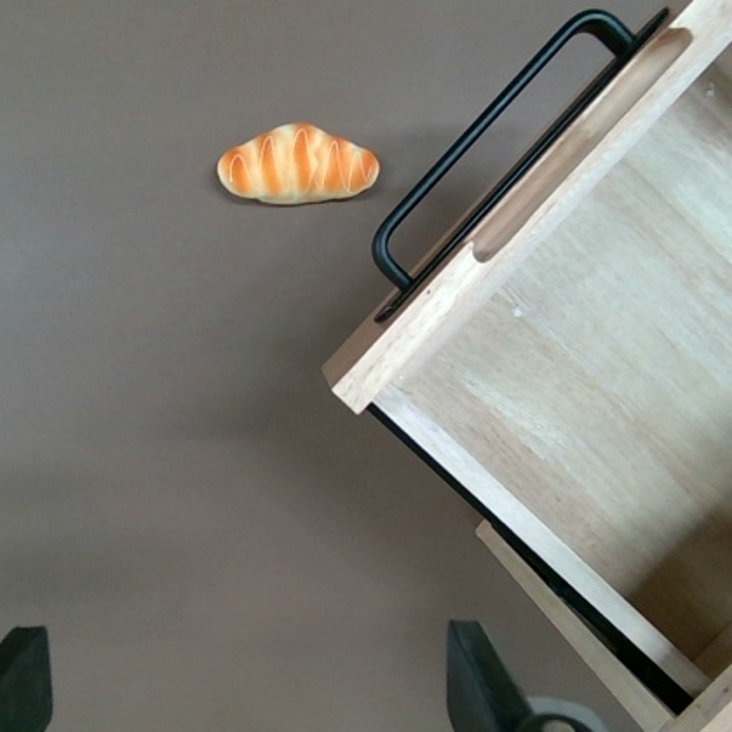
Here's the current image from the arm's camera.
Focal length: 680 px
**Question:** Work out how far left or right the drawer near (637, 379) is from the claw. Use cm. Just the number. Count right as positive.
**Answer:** +21.8

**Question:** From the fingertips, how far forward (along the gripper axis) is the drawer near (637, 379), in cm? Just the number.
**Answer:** 24.3

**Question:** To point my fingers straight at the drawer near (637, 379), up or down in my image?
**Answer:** up

